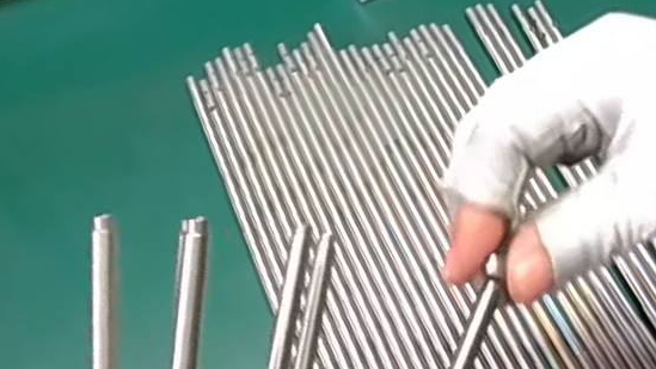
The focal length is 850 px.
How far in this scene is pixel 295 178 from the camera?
1.405 feet

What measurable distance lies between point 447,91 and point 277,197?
0.355ft

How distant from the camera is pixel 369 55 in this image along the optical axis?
1.536 ft

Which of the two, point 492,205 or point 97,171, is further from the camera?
point 97,171

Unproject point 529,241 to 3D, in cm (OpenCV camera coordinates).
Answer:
(5.4, 1.5, 22.9)

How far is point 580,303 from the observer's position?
1.256 feet

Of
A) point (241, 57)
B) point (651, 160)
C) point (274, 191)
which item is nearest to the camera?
point (651, 160)

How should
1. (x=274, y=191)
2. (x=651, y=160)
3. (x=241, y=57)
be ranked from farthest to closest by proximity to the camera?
(x=241, y=57)
(x=274, y=191)
(x=651, y=160)

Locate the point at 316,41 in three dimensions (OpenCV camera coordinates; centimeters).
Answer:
(-0.7, -8.0, 47.4)

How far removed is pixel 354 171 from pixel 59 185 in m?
0.154

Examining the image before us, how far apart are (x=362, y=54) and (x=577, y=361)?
0.652 ft

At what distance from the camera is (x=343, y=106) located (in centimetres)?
44.8

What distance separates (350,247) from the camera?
406 mm

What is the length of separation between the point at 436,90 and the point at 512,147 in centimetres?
22.7

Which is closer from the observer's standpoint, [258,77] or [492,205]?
[492,205]

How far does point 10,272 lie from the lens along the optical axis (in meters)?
0.410

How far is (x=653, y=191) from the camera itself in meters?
0.228

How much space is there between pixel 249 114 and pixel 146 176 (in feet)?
0.208

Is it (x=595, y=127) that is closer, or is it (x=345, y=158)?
(x=595, y=127)

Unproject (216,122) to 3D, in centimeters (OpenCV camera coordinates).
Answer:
(-5.9, -3.3, 44.8)

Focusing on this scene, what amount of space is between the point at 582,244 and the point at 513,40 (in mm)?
263

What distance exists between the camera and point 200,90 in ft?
1.503

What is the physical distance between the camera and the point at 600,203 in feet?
0.753
